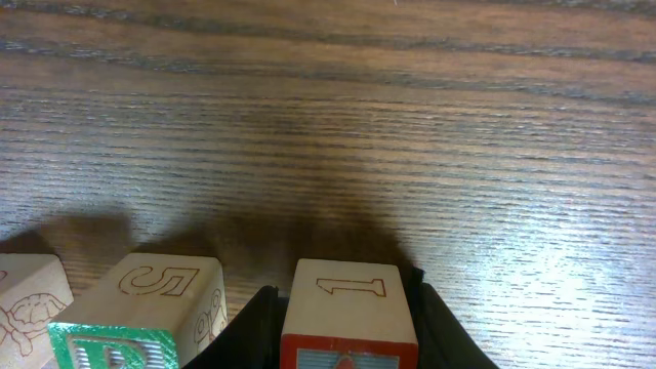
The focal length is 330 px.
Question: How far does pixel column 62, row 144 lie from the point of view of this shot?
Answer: ~94 mm

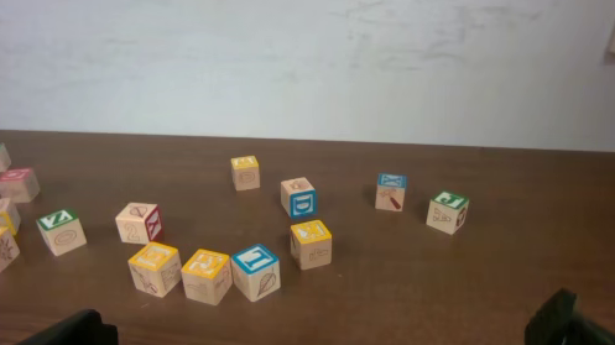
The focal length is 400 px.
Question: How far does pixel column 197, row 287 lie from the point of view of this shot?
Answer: ~324 mm

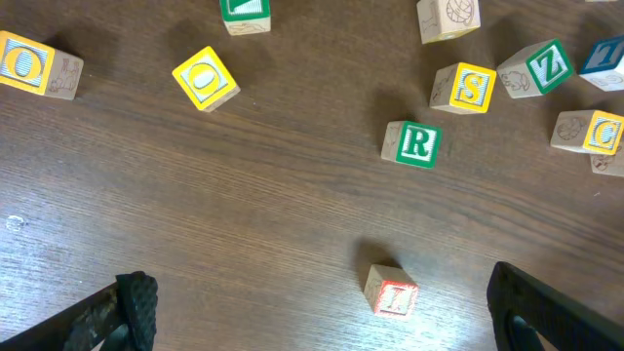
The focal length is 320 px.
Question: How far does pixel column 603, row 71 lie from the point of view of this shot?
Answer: ~247 mm

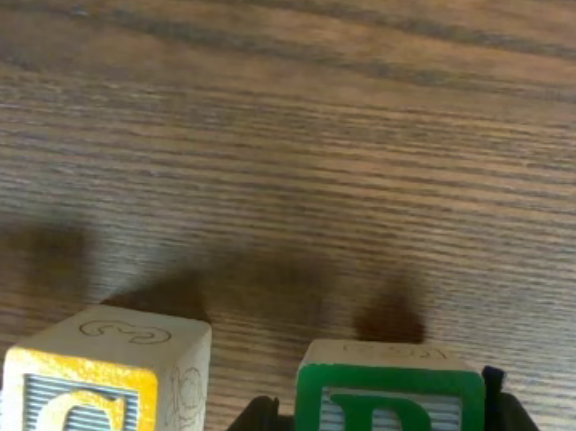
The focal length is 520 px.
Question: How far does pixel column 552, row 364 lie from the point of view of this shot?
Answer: ~111 mm

